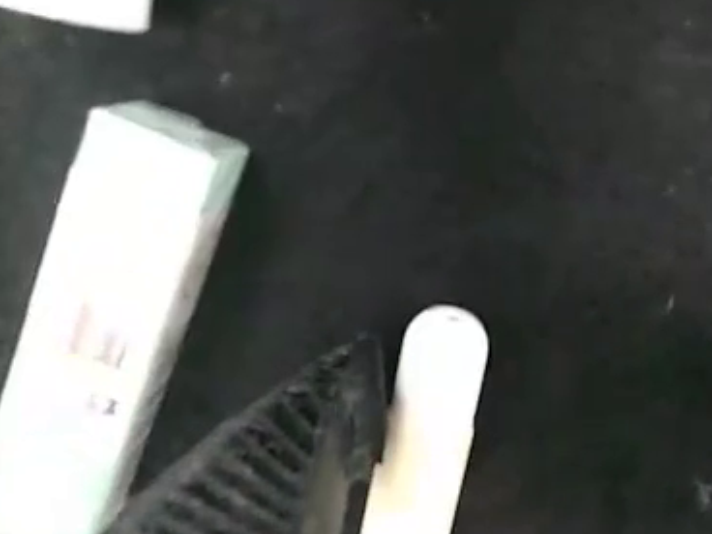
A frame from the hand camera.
Euclidean the spot at pixel (x=625, y=242)–the white pen @ (x=420, y=476) (m):
0.04
the white pen @ (x=420, y=476) observed depth (m):
0.13
distance from camera to the spot at pixel (x=225, y=484) (m):
0.10
depth to the spot at pixel (x=407, y=385) (m):
0.12
camera range to the spot at pixel (x=194, y=237) (m):
0.11
